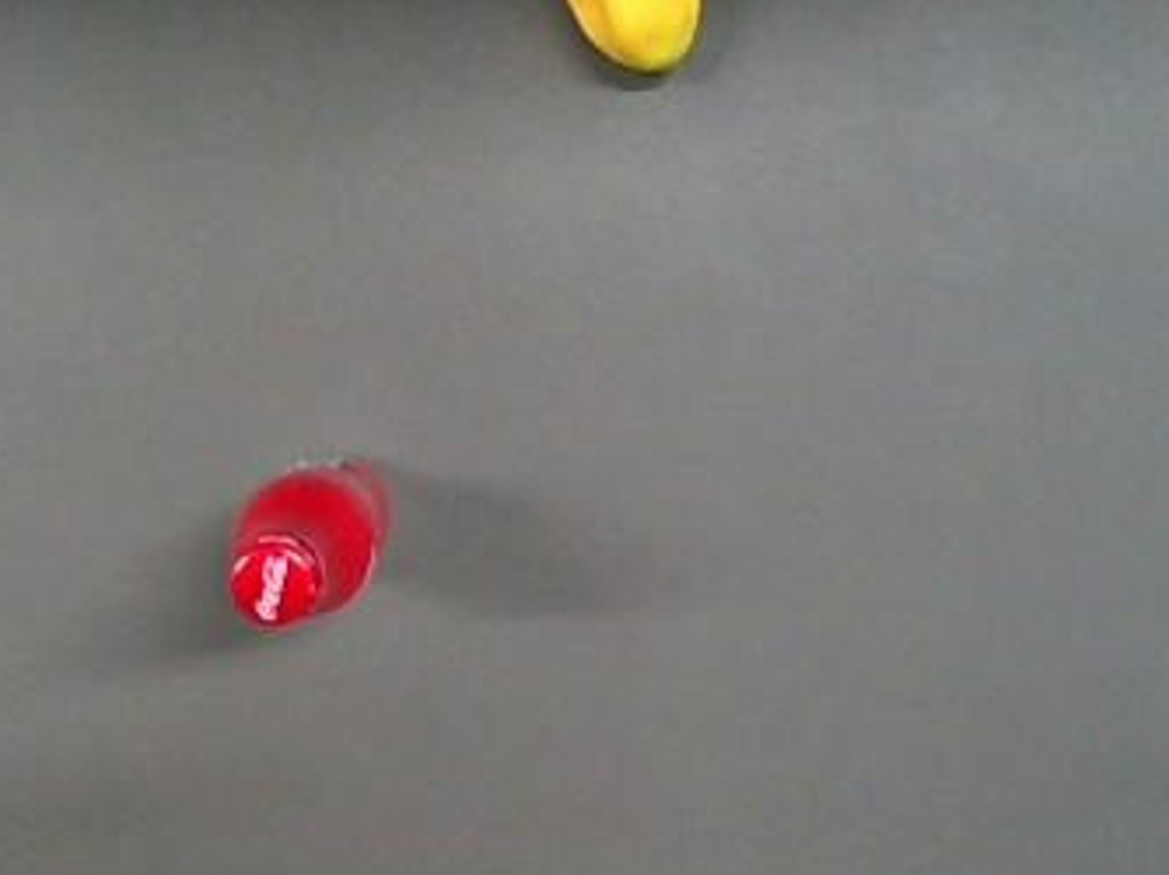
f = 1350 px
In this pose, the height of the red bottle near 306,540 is seven inches.
